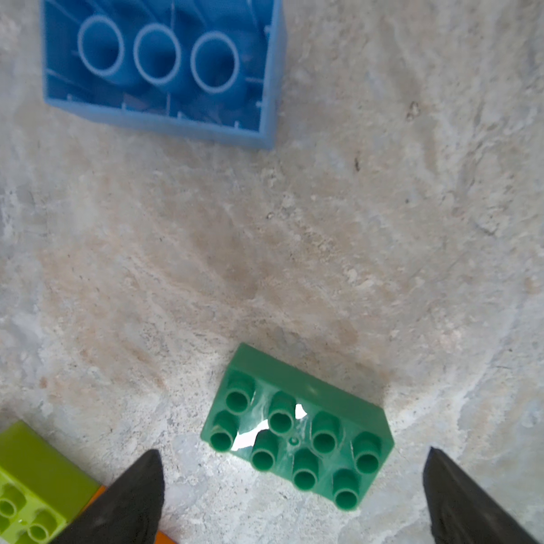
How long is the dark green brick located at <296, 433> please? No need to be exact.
6cm

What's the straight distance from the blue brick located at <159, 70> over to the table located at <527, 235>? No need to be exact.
13cm

